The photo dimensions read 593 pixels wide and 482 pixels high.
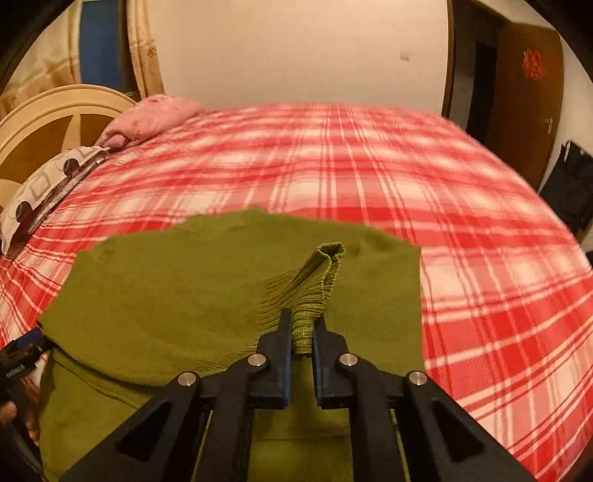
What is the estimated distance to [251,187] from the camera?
333 mm

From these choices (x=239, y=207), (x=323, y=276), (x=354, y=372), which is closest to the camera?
(x=354, y=372)

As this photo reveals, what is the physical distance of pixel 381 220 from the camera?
256 millimetres

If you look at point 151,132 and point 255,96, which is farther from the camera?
point 255,96

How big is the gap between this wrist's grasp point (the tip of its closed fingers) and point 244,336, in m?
0.05

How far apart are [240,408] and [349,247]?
180 millimetres

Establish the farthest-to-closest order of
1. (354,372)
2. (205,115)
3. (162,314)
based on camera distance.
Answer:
(205,115) → (162,314) → (354,372)

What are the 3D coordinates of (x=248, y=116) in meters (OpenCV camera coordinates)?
(-0.192, -0.520, 0.731)

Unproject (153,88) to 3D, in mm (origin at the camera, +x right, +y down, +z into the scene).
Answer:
(-1011, -1160, 1018)

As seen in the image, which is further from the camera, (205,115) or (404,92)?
(404,92)

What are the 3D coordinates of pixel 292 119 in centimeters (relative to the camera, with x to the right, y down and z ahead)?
(-2.2, -43.3, 64.0)

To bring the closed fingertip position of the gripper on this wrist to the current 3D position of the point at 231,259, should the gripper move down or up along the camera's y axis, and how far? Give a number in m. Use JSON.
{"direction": "up", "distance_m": 0.032}

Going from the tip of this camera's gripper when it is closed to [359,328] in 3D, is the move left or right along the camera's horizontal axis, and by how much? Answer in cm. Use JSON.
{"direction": "right", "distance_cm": 4.1}

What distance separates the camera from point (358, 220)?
0.837ft

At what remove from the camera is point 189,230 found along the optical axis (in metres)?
0.26

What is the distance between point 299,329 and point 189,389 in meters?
0.06

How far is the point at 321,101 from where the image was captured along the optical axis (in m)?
1.50

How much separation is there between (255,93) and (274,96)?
151 millimetres

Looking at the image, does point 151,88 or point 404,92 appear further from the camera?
point 404,92

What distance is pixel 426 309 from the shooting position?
0.17 m

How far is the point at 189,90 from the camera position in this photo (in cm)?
126.7

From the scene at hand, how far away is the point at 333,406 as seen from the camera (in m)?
0.07

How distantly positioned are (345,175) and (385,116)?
2.012ft

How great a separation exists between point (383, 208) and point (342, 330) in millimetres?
181

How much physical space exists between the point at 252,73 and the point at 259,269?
5.808 ft

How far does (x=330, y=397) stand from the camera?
0.215 ft

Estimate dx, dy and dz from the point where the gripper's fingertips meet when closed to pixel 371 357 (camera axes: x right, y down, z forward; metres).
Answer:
(0.046, 0.030, 0.005)
